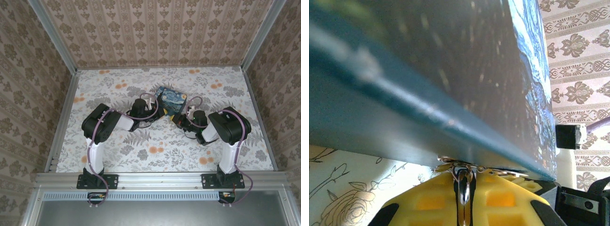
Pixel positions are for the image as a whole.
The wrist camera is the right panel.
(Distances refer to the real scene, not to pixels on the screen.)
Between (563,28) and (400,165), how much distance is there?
62.3cm

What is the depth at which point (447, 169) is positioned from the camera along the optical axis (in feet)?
0.272

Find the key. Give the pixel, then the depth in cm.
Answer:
(462, 190), 7.2 cm

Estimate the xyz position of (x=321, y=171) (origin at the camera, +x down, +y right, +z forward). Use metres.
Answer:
(0.024, -0.057, 0.074)

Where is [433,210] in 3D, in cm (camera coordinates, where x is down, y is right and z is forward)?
(3.1, -0.9, 5.9)

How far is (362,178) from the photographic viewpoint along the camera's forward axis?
8.8 cm

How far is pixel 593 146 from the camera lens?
547mm

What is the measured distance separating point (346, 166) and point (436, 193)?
45 millimetres

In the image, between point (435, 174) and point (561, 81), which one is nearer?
point (435, 174)

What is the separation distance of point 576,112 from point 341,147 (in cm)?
62.9

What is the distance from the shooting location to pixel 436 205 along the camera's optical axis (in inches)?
2.76

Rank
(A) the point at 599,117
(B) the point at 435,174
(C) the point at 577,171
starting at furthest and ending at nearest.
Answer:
(C) the point at 577,171 → (A) the point at 599,117 → (B) the point at 435,174

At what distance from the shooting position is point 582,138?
0.178 meters

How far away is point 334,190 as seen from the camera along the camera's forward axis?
0.077 m

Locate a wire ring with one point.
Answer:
(449,165)

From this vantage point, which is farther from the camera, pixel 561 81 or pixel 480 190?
pixel 561 81

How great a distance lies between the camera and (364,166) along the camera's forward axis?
0.296ft

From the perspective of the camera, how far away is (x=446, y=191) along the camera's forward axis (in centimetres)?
7.1
